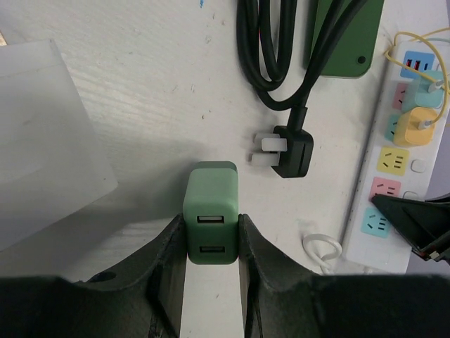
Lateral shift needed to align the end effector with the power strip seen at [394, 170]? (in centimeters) 22.4 to the right
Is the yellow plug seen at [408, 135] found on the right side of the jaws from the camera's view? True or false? true
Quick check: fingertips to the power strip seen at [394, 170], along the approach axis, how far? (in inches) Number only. 6.1
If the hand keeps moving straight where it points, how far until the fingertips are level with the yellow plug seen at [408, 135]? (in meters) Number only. 0.168
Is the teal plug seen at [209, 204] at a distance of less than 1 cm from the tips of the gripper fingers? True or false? false
